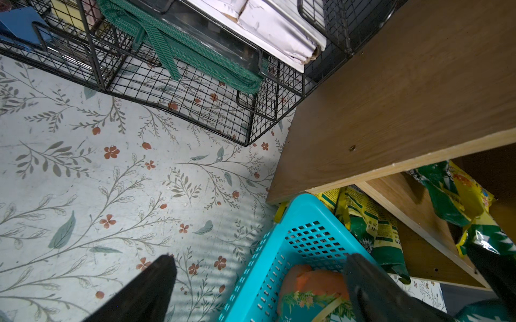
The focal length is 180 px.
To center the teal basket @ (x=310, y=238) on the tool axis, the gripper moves 3.1 in right and 5.1 in down.
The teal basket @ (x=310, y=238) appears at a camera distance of 10.6 in.
